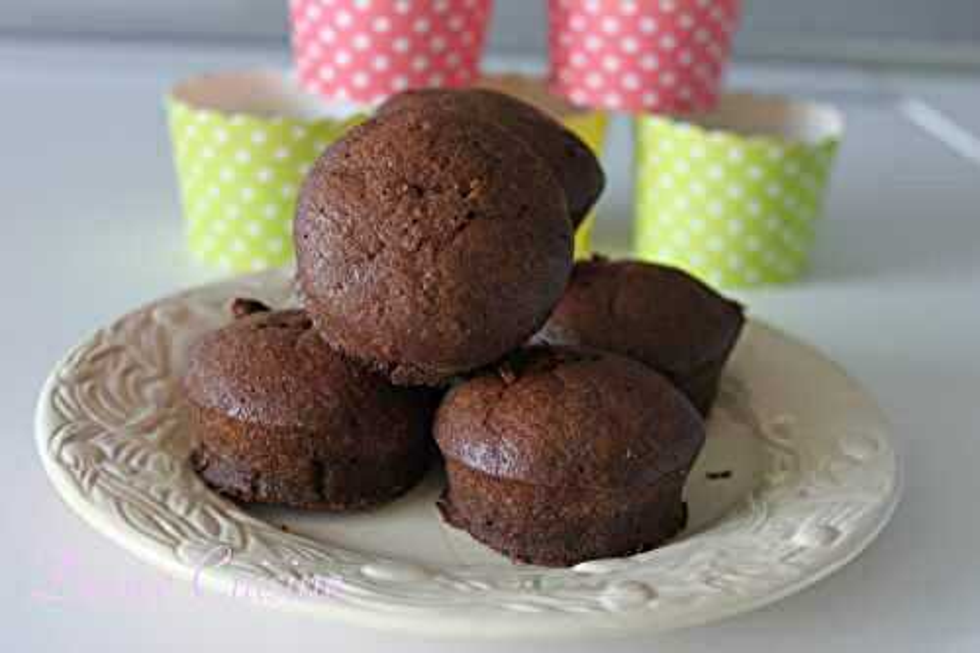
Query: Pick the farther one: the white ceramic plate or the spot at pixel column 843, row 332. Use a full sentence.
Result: Of the white ceramic plate and the spot at pixel column 843, row 332, the one with the larger depth is the spot at pixel column 843, row 332.
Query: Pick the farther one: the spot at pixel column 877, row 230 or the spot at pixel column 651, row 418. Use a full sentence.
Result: Of the spot at pixel column 877, row 230 and the spot at pixel column 651, row 418, the one with the larger depth is the spot at pixel column 877, row 230.
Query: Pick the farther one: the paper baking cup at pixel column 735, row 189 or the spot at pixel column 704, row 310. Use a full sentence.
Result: Of the paper baking cup at pixel column 735, row 189 and the spot at pixel column 704, row 310, the one with the larger depth is the paper baking cup at pixel column 735, row 189.
